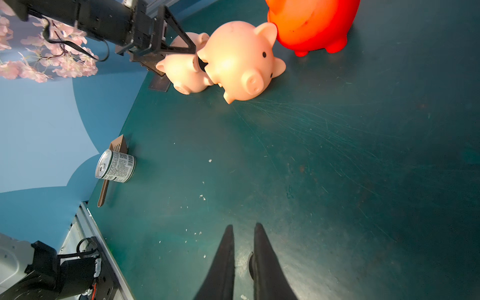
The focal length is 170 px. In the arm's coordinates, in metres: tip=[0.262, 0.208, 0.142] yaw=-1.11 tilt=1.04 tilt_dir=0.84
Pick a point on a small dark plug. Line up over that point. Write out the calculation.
Small dark plug: pixel (250, 262)
Where the gripper would land: (302, 234)
Gap right in the image: about -0.070 m
Gap up in the image: about -0.031 m
Image right, in the arm's axes = (cos(yaw), sin(yaw)) = (cos(-1.11), sin(-1.11)) = (0.445, -0.896)
Image up, in the arm's axes = (-sin(yaw), cos(yaw)) = (0.896, 0.445)
Move = gap right * image right + gap up * image up = -0.070 * (0.445, -0.896) + (-0.031) * (0.896, 0.445) = (-0.059, 0.049) m
New position = tip + move = (0.262, 0.208) + (-0.059, 0.049) = (0.203, 0.257) m
Length of the move = sqrt((-0.059)^2 + 0.049^2) = 0.077 m
Lined up before the move (within 0.02 m)? 0.077 >= 0.02, so no
